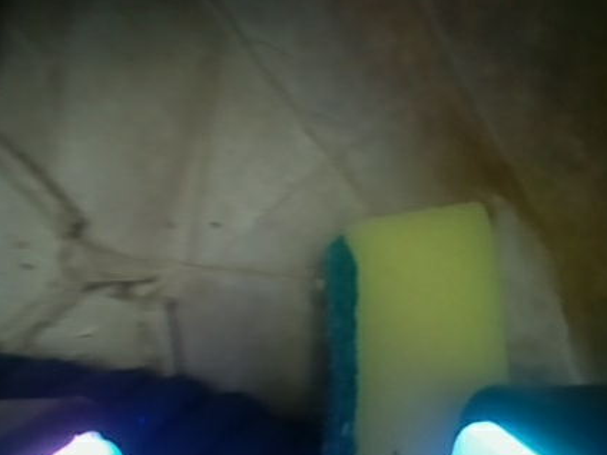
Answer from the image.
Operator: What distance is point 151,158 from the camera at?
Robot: About 0.093 metres
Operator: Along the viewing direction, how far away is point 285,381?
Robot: About 0.098 metres
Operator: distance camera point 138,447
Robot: About 0.089 metres
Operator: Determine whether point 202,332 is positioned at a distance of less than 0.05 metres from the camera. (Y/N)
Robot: N
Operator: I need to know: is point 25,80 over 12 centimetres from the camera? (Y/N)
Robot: N
